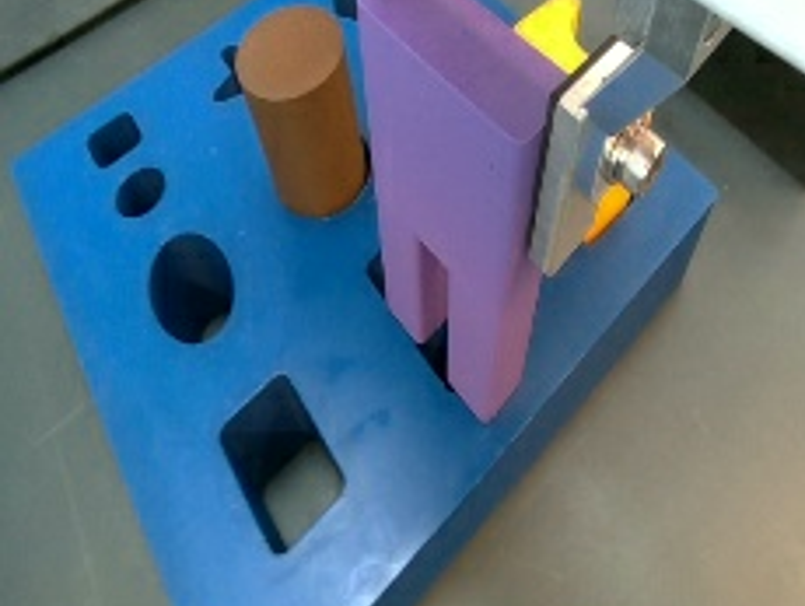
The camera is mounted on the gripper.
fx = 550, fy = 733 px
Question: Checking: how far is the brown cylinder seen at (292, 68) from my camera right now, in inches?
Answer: 7.8 in

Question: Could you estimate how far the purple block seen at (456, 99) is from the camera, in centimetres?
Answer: 12.0 cm

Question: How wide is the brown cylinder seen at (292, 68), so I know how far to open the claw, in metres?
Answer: 0.034 m

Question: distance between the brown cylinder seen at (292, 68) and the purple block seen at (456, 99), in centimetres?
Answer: 10.0 cm

